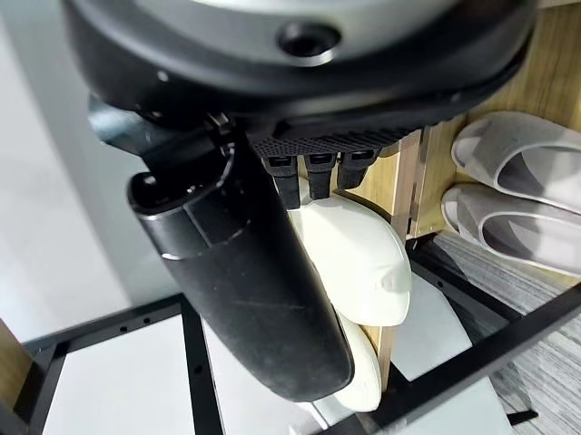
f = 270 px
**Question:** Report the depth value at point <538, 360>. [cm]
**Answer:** ~62.2 centimeters

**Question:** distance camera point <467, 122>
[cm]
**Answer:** ~46.2 centimeters

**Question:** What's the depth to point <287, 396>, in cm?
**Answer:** ~7.9 centimeters

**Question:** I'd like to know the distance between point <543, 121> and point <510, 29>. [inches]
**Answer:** ~16.5 inches

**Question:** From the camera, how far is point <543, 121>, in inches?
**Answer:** ~13.4 inches

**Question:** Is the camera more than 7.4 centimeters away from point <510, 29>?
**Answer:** nope

